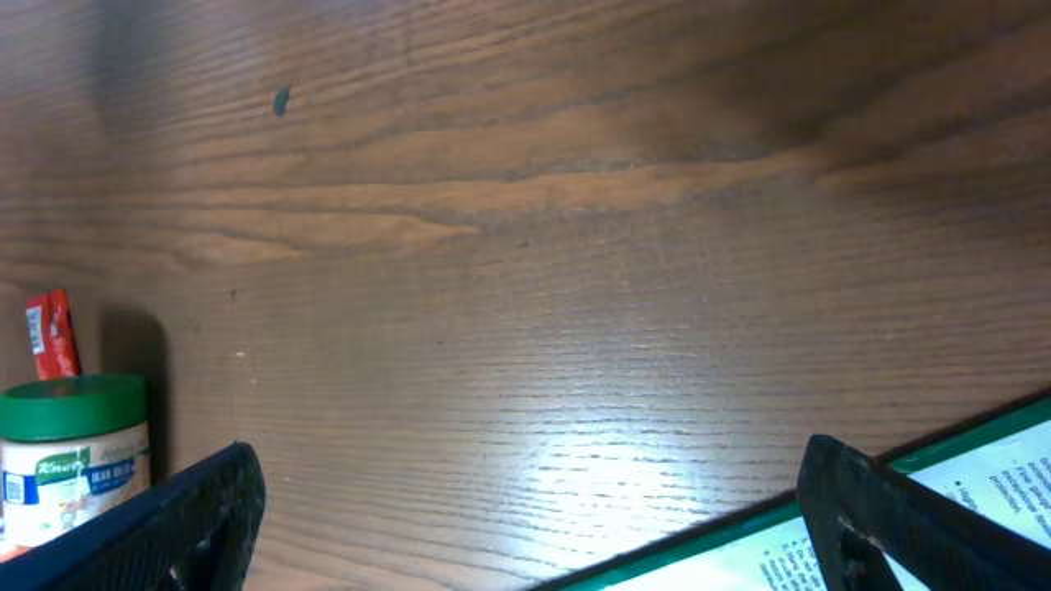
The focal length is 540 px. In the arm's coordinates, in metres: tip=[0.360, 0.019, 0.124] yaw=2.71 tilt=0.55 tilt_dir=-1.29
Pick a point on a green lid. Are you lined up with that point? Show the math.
Green lid: pixel (89, 404)
Spot straight below the gripper: (643, 372)
Gap right in the image ≈ -0.296 m
Gap up in the image ≈ -0.034 m
Image right, in the arm's axes = (cos(yaw), sin(yaw)) = (cos(2.71), sin(2.71)) = (-0.908, 0.418)
Image up, in the arm's axes = (-sin(yaw), cos(yaw)) = (-0.418, -0.908)
Move = gap right × image right + gap up × image up = -0.296 × (-0.908, 0.418) + (-0.034) × (-0.418, -0.908) = (0.283, -0.093) m
New position = tip + move = (0.360, 0.019) + (0.283, -0.093) = (0.643, -0.074) m
Length of the move = √(0.283² + (-0.093)²) = 0.298 m
Lined up (within 0.02 m)? 0.298 ≥ 0.02, so no
